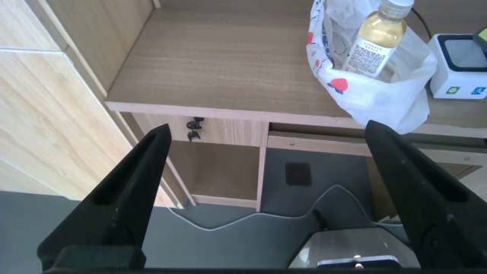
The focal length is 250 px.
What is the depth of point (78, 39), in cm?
41.0
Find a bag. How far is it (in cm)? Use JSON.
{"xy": [386, 99], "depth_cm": 39.5}
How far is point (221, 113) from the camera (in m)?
0.478
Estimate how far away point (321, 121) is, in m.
0.474
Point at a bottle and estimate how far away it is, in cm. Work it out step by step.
Location: (383, 29)
Edge pixels: (361, 25), (397, 45)
Size in the image = sqrt((397 - 361)**2 + (45 - 25)**2) = 41 px
Physical size ~ 6.1 cm
Distance from the camera = focal length * physical size / size in the image = 250 * 6.1 / 41 = 37.2 cm
